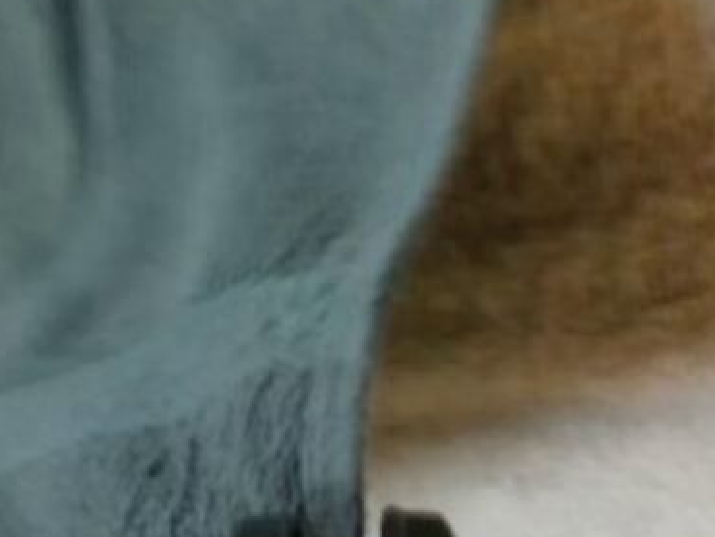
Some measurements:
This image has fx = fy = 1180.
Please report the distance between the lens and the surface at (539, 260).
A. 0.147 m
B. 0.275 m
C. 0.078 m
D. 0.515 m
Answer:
B. 0.275 m
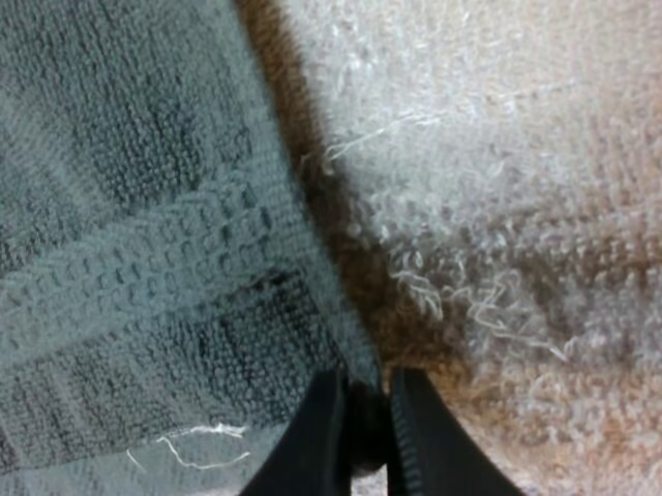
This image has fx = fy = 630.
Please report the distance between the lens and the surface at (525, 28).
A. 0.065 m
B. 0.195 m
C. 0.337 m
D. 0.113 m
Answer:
D. 0.113 m
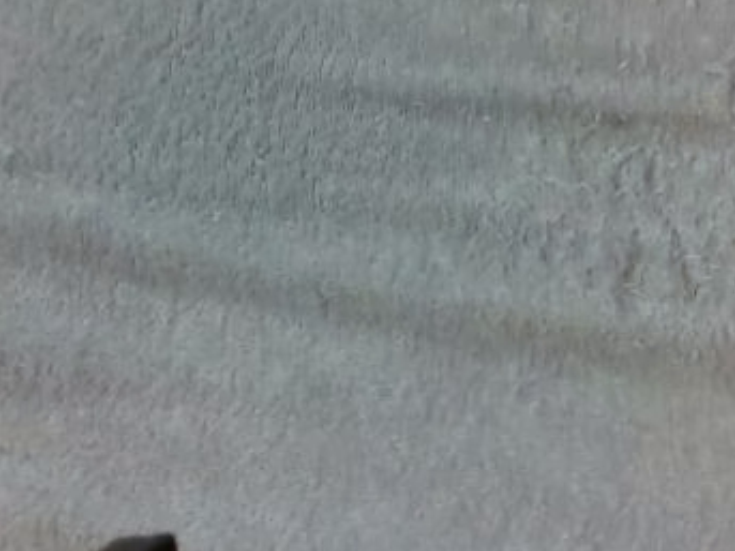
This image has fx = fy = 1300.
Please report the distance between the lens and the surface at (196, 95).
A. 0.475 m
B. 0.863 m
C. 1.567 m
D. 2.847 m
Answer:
A. 0.475 m
